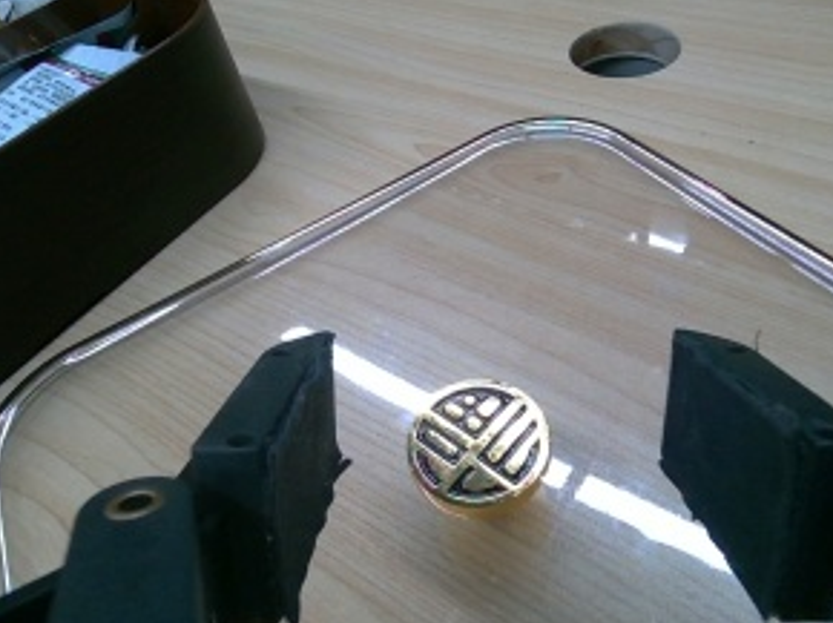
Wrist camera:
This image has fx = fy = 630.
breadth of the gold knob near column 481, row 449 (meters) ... 0.032
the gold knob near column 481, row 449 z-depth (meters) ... 0.140
